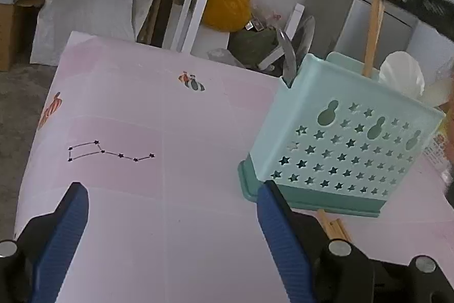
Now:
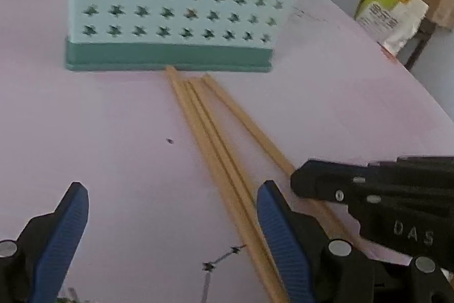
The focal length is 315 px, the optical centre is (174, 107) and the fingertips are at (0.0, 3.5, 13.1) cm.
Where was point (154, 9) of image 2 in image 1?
[326, 167]
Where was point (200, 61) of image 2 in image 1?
[338, 206]
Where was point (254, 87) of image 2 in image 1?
[368, 229]
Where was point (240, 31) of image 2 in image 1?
[371, 187]
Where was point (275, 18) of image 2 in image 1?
[396, 179]
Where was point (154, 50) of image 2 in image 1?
[313, 195]
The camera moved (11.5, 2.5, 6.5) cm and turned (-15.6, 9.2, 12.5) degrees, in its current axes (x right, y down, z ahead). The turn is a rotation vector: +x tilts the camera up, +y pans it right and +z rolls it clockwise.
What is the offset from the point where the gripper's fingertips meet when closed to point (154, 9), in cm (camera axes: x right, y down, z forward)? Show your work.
In image 1: (326, 167)
Lens distortion: too large to triangulate
Depth ≈ 22.7 cm
Right of the camera ≈ -1.4 cm
Down from the camera ≈ -7.3 cm
Offset = (right, down, depth) - fingertips = (-1.4, -7.3, 22.7) - (0.0, 3.5, 13.1) = (-1.4, -10.8, 9.6) cm
If I closed now, would that point be between the fingertips? no
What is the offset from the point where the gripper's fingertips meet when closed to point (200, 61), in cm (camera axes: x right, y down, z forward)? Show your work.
In image 1: (338, 206)
Lens distortion: too large to triangulate
Depth ≈ 27.0 cm
Right of the camera = (x - centre x) · depth / focal length = (200 - 174) · 27.0 / 315 = 2.2 cm
Down from the camera = (y - centre y) · depth / focal length = (61 - 107) · 27.0 / 315 = -3.9 cm
Offset = (right, down, depth) - fingertips = (2.2, -3.9, 27.0) - (0.0, 3.5, 13.1) = (2.2, -7.4, 13.9) cm
If I closed now, would that point be between the fingertips? no
